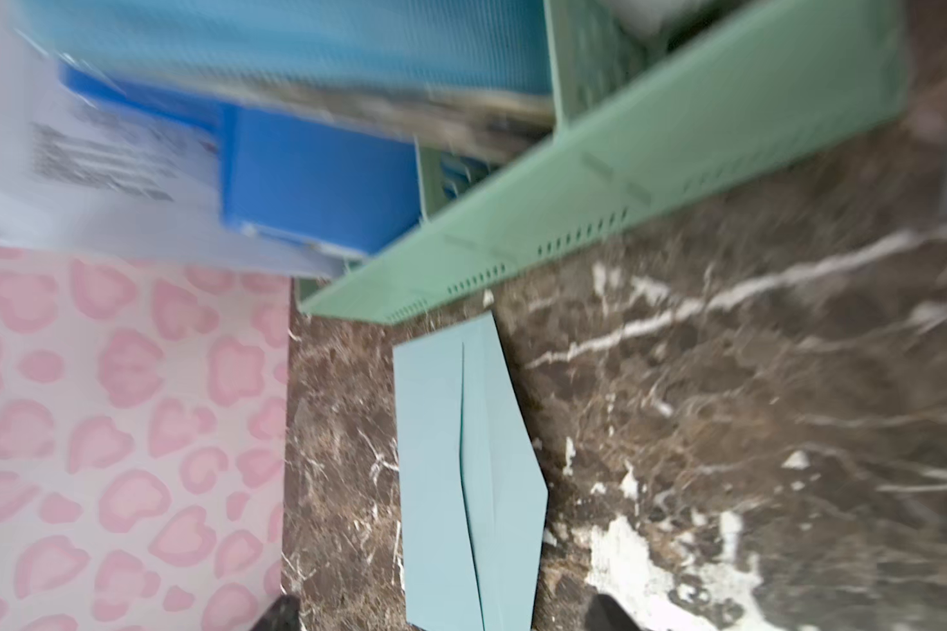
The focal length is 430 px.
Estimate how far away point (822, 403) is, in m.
0.169
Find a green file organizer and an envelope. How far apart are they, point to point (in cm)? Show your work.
Green file organizer: at (794, 74), depth ≈ 13.2 cm
Envelope: at (472, 478), depth ≈ 31.2 cm
Difference across the image ≈ 17.8 cm
Depth difference = 31.2 - 13.2 = 18.0 cm
Distance = √(difference across the image² + depth difference²) = √(17.8² + 18.0²) = 25.3 cm
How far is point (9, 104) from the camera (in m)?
0.222
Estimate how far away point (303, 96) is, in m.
0.153
